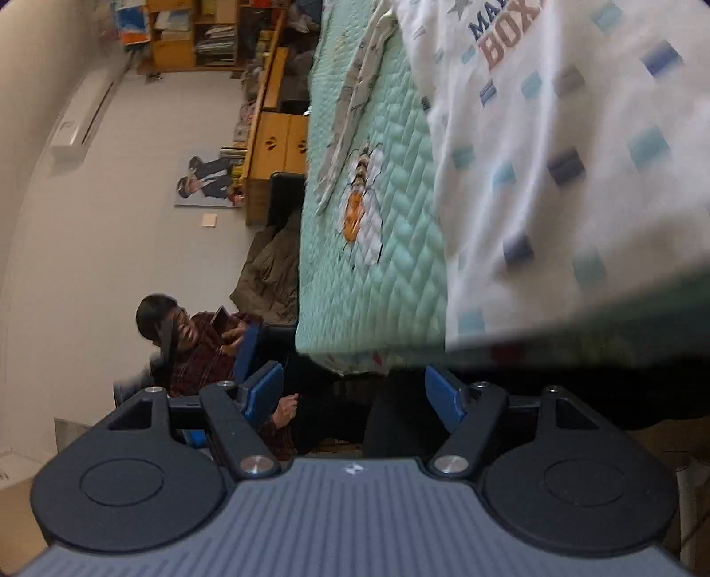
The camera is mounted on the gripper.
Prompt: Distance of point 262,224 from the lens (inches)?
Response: About 74 inches

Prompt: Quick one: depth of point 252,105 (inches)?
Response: About 82 inches

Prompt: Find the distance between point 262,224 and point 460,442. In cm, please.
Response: About 194 centimetres

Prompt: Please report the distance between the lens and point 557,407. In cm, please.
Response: About 7 centimetres

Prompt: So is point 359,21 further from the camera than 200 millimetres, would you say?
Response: Yes

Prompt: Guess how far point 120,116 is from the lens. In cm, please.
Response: About 177 centimetres

